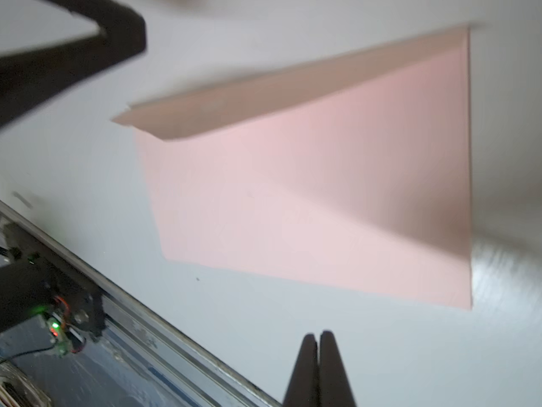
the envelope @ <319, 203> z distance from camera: 146 mm
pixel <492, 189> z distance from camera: 101 mm
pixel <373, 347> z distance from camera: 154 mm
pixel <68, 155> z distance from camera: 282 mm
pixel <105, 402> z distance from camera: 406 mm
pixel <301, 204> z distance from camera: 152 mm
